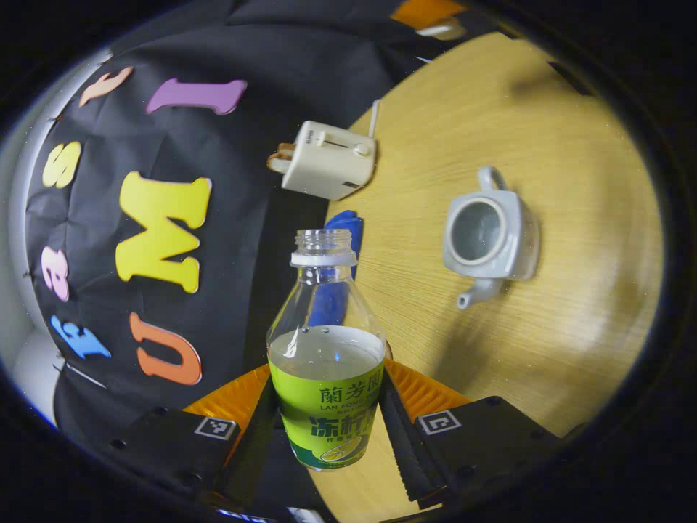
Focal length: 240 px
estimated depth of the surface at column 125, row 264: 43.5 cm.
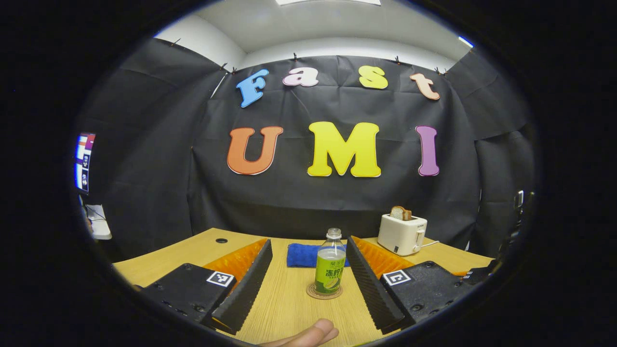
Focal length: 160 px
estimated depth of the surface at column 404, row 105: 64.7 cm.
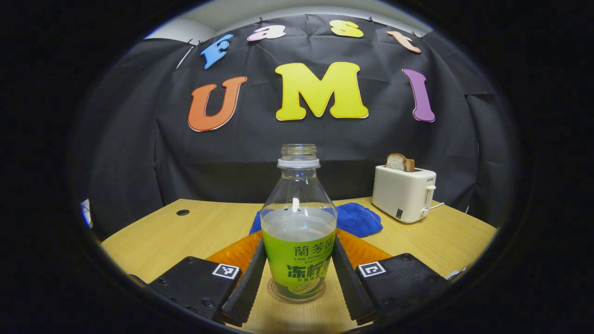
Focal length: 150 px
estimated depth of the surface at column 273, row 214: 9.0 cm.
